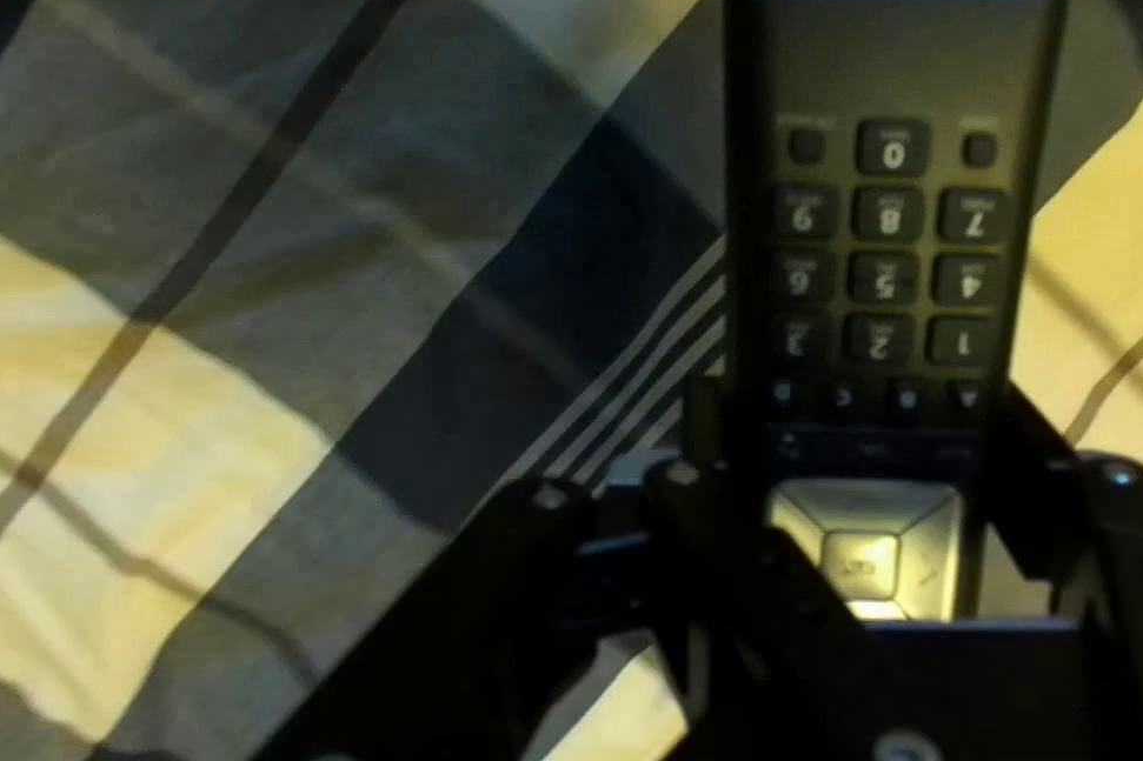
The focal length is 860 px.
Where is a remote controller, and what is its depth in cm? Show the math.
Location: (889, 80)
Edges: (730, 298), (1016, 305)
Span in the image = sqrt((1016 - 730)^2 + (305 - 298)^2) = 286 px
Actual span: about 4.6 cm
Depth = focal length * actual span / span in the image = 860 * 4.6 / 286 = 13.8 cm
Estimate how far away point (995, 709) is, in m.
0.08
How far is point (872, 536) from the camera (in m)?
0.15
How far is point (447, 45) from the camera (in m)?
0.29
